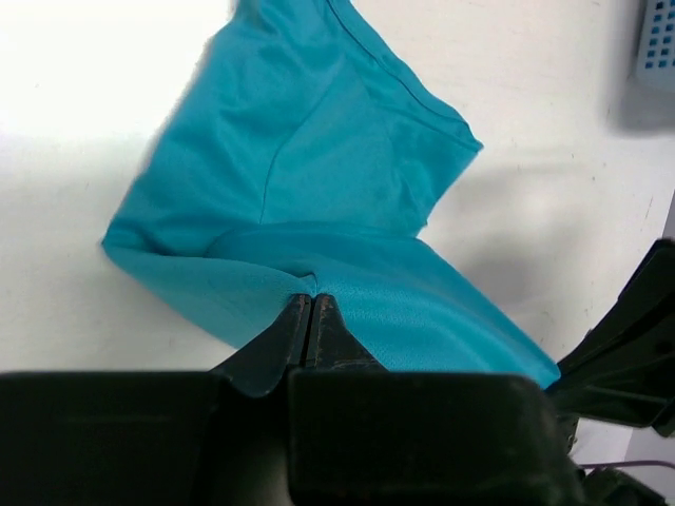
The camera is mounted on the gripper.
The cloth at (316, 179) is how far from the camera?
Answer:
~29.9 cm.
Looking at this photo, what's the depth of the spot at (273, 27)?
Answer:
~25.1 cm.
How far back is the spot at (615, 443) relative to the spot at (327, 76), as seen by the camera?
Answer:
~41.4 cm.
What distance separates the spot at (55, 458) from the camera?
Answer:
~3.1 cm.
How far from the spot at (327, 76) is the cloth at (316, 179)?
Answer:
~7.0 cm.
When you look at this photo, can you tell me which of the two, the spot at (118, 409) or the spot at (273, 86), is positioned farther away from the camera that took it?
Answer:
The spot at (273, 86).
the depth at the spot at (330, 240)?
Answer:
~29.6 cm.
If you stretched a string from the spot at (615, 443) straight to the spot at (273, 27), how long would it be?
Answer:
~81.9 cm.
